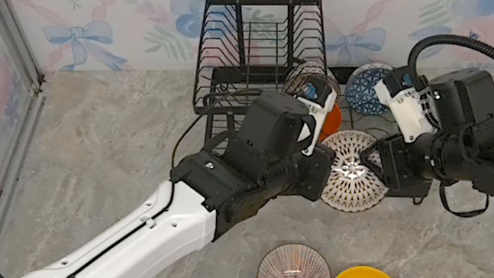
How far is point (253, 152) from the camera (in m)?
0.603
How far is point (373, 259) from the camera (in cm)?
96.6
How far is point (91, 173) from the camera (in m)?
1.073
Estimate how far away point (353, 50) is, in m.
1.226
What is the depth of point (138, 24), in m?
1.161
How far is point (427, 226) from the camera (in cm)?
100.9
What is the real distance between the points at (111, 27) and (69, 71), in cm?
15.8
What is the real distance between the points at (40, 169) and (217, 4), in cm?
45.6
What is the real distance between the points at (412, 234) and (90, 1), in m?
0.758
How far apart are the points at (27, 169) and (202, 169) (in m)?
0.653
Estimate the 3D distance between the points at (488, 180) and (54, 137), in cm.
85.5
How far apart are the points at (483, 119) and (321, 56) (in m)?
0.361
